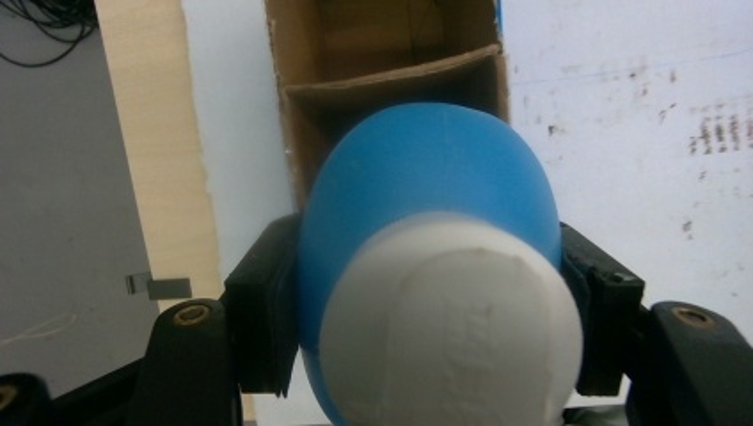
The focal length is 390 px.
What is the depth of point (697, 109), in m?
0.313
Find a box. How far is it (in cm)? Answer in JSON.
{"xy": [370, 55], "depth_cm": 31.8}
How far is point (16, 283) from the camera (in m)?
1.127
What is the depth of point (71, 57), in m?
1.028
